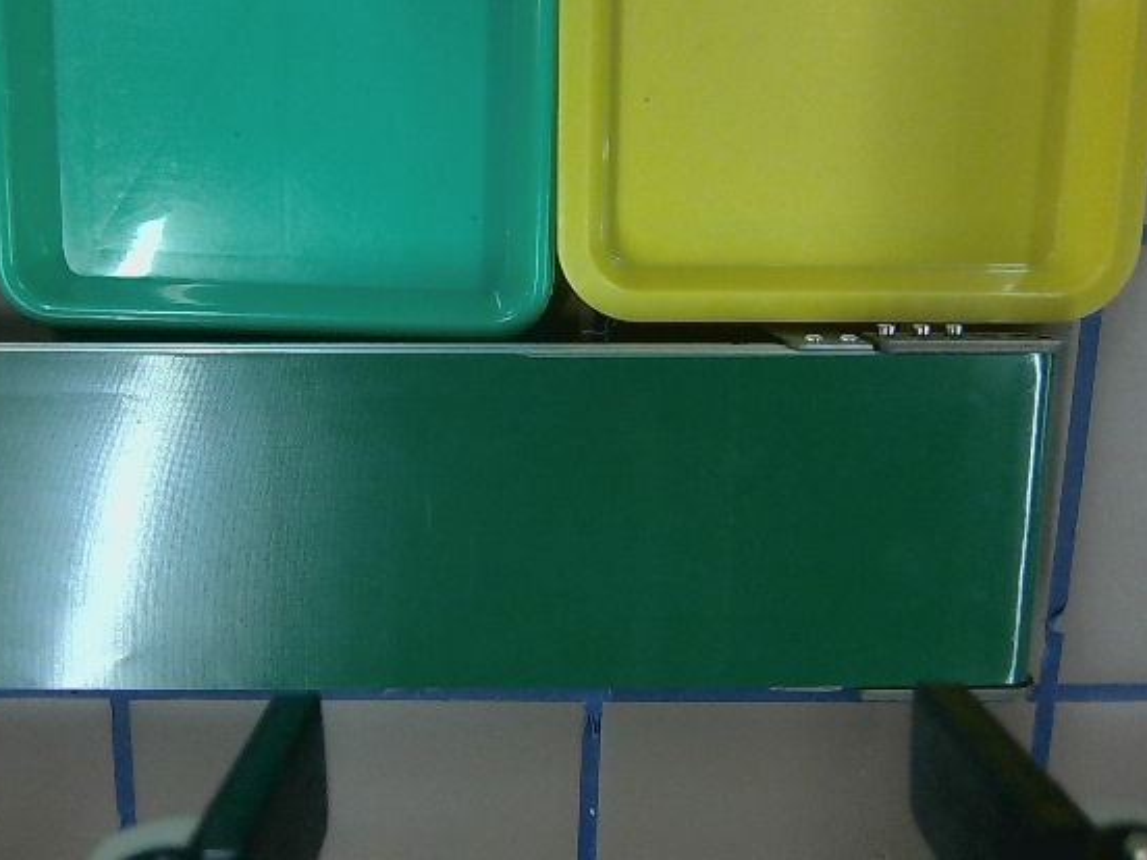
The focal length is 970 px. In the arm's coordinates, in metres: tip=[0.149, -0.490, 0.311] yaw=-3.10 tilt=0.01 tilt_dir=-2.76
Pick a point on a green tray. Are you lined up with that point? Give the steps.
Green tray: pixel (271, 79)
Spot straight below the gripper: (563, 437)
Error right in the picture ≈ -0.128 m
Error up in the picture ≈ 0.159 m
Picture right, in the arm's axes = (cos(yaw), sin(yaw)) = (cos(-3.10), sin(-3.10)) = (-0.999, -0.042)
Picture up, in the arm's axes = (-sin(yaw), cos(yaw)) = (0.042, -0.999)
Move = error right · picture right + error up · picture up = -0.128 · (-0.999, -0.042) + 0.159 · (0.042, -0.999) = (0.135, -0.153) m
Target = tip + move = (0.149, -0.490) + (0.135, -0.153) = (0.284, -0.643) m
Length of the move = √(0.135² + (-0.153)²) = 0.204 m
Lined up (within 0.02 m)? 0.204 ≥ 0.02, so no
